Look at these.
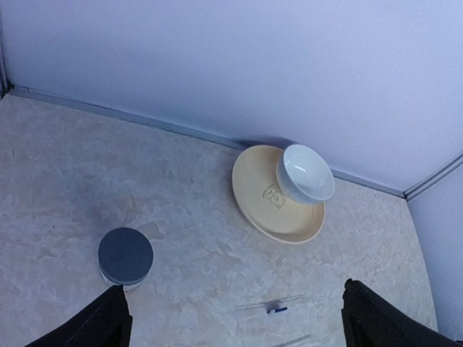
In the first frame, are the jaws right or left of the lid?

Right

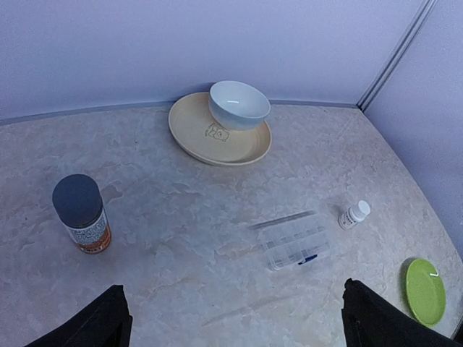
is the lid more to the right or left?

Left

